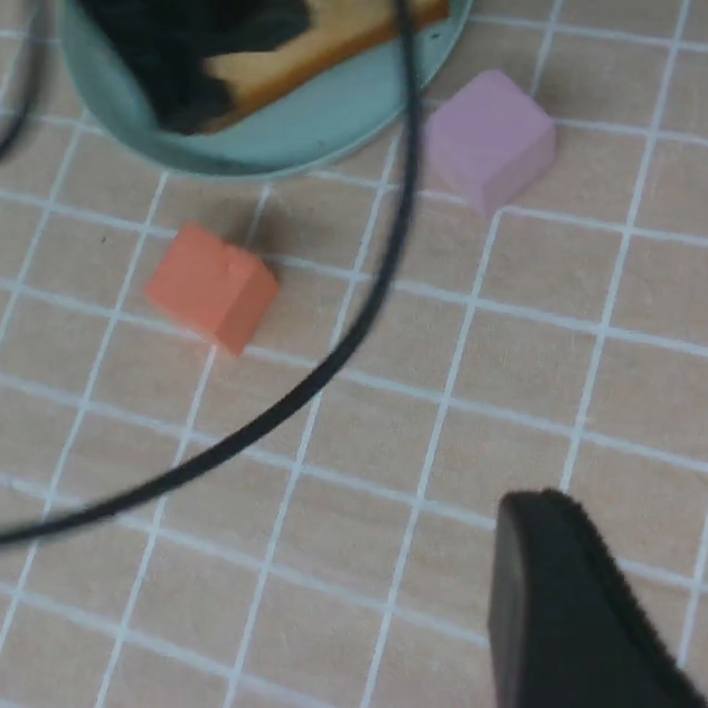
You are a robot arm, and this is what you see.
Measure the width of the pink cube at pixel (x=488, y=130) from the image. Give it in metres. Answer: I'd say 0.043 metres.
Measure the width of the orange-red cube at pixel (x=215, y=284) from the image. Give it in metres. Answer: I'd say 0.046 metres.
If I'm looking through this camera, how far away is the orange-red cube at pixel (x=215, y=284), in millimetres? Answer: 393 millimetres, roughly.
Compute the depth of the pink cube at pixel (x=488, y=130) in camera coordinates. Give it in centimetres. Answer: 37.7 centimetres from the camera.
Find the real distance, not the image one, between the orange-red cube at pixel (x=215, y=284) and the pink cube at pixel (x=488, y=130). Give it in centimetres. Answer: roughly 11.7 centimetres
